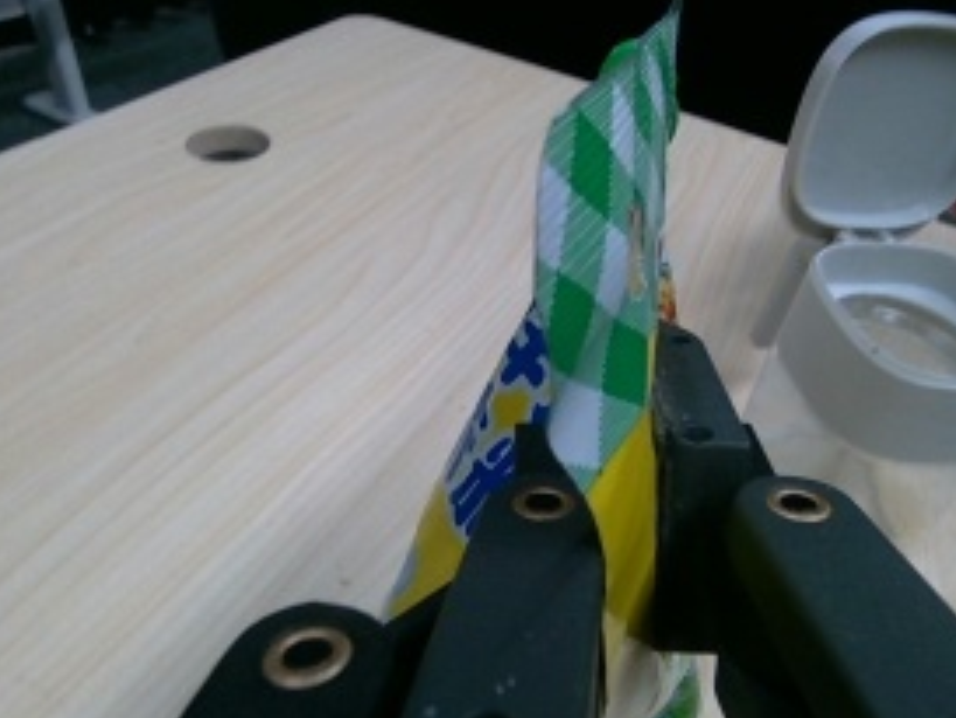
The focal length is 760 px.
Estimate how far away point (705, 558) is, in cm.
8.1
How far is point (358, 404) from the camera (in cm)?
32.6
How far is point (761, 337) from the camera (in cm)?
34.2
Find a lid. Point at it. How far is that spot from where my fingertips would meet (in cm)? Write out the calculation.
Where the fingertips would meet: pixel (622, 383), depth ≈ 11.4 cm
Lid: pixel (908, 92), depth ≈ 26.0 cm
Forward = object depth − fingertip depth = 26.0 − 11.4 = 14.6 cm
Right of the fingertips ≈ 11.1 cm
Down from the fingertips ≈ -9.0 cm
Distance = √(forward² + right² + down²) = √(14.6² + 11.1² + (-9.0)²) = 20.4 cm
